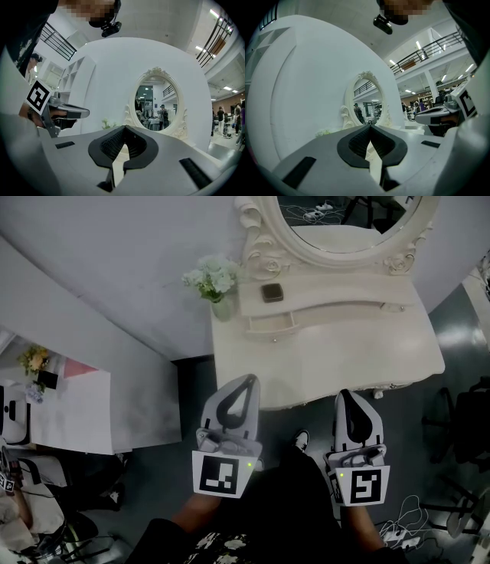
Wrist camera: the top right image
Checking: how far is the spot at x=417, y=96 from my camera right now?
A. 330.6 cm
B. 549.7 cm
B
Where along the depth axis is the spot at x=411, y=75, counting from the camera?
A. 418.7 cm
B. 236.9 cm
B
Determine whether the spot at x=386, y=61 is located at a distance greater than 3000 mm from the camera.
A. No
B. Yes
B
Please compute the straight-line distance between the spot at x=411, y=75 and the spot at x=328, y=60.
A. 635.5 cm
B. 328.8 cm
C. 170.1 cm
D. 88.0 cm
B
